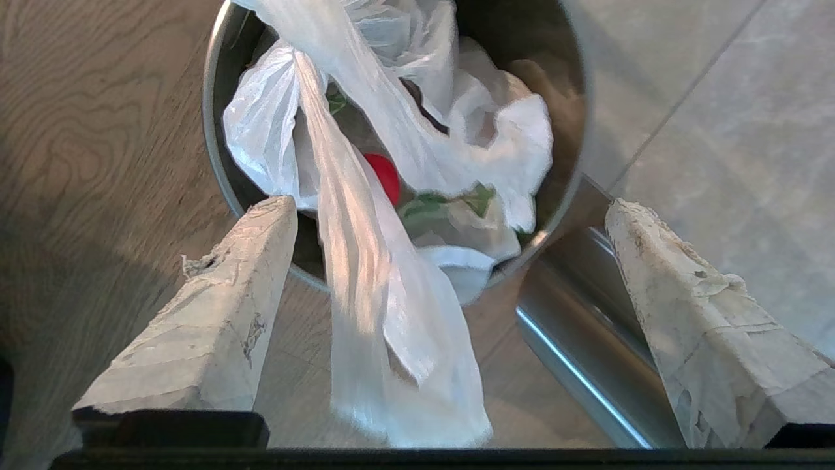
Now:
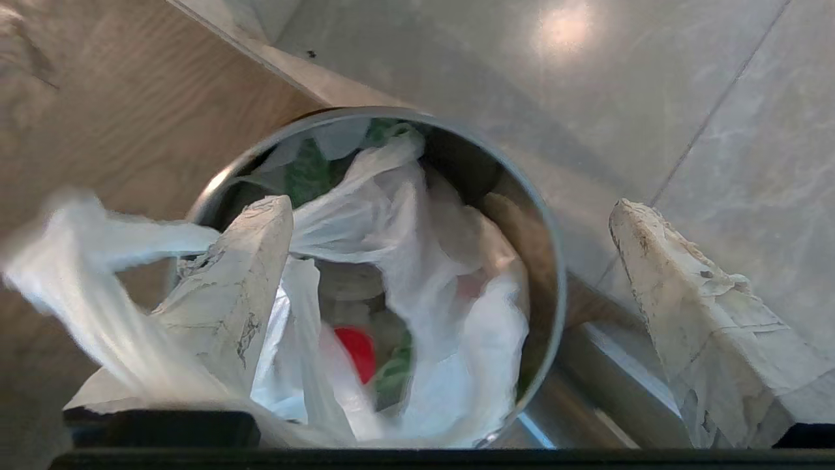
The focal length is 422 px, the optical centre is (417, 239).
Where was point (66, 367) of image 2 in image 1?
[92, 228]
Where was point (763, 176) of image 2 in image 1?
[793, 89]
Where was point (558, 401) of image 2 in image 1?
[559, 295]
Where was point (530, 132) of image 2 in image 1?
hidden
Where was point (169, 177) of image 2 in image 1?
[185, 40]
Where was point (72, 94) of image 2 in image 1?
out of view
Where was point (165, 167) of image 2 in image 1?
[180, 28]
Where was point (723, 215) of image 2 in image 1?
[744, 128]
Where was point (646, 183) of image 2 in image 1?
[670, 87]
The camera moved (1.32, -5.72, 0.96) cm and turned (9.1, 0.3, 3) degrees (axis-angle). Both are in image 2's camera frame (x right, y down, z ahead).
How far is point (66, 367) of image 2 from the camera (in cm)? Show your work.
Same point in image 1: (92, 228)
Lens distortion: small
Without the rotation = (92, 228) rotated by (-9.1, -0.3, -3) degrees = (86, 313)
Shift in y = 313 - 367 = -54 px
Pixels from centre = 313 - 239 = 74 px
Depth = (focal length * move down - pixels from centre * move ahead) / shift = (422 * (-5.72) - 74 * 0.96) / (-54) = (-2413.84 - 71.04) / (-54) = -2484.88 / (-54) = 46.0 cm
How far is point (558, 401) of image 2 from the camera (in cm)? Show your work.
Same point in image 1: (559, 295)
Lens distortion: small
Without the rotation = (559, 295) rotated by (-9.1, -0.3, -3) degrees = (566, 357)
Shift in y = 357 - 401 = -44 px
Pixels from centre = 357 - 239 = 118 px
Depth = (focal length * move down - pixels from centre * move ahead) / shift = (422 * (-5.72) - 118 * 0.96) / (-44) = (-2413.84 - 113.28) / (-44) = -2527.12 / (-44) = 57.4 cm
